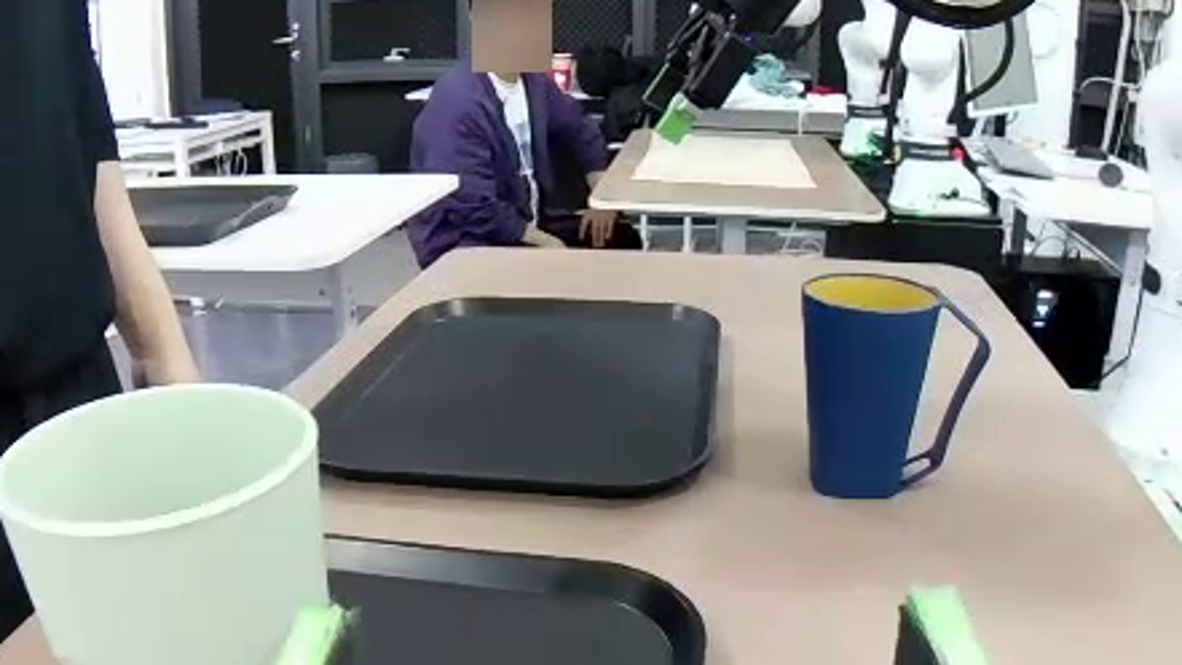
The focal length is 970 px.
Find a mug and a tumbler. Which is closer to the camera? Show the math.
Mug: pixel (875, 387), depth ≈ 51.0 cm
Tumbler: pixel (175, 596), depth ≈ 20.1 cm
Compare the depths: 20.1 < 51.0
Closer to the camera: tumbler
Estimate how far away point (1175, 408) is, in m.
0.829
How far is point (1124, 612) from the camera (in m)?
0.427
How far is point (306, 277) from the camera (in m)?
1.174
